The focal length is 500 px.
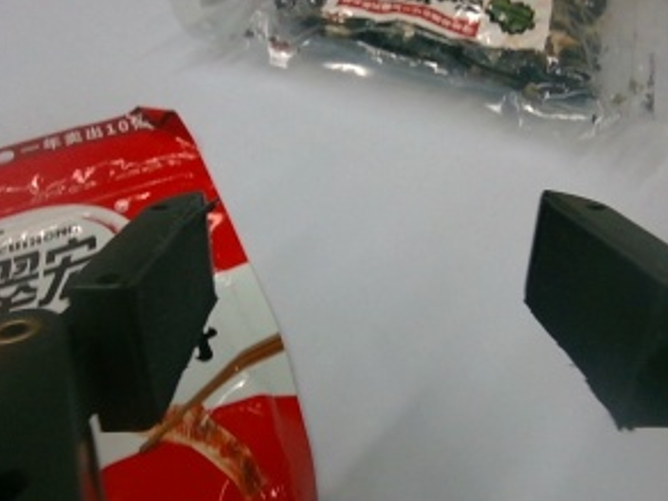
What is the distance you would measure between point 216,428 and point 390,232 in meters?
0.10

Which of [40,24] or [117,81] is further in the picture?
[40,24]

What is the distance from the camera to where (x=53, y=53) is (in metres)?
0.28

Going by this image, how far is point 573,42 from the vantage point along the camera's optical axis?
0.841 ft

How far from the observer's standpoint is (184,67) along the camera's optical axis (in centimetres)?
27.4

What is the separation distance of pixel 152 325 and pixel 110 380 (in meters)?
0.01

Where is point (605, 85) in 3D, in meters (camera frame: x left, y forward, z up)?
(-0.134, 0.243, 0.082)

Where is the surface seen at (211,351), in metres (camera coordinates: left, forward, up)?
(0.041, 0.167, -0.034)

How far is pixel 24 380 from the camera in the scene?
6.3cm

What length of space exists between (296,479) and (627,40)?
0.924 ft

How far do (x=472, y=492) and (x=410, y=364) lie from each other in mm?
44

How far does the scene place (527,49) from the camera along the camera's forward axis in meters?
0.25

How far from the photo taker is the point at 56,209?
0.21m

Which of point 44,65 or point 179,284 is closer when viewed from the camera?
point 179,284

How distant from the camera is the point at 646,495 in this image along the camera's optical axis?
14.9 cm

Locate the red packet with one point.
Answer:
(19, 261)

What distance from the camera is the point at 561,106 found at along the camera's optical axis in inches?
9.31

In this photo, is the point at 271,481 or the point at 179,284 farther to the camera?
the point at 271,481
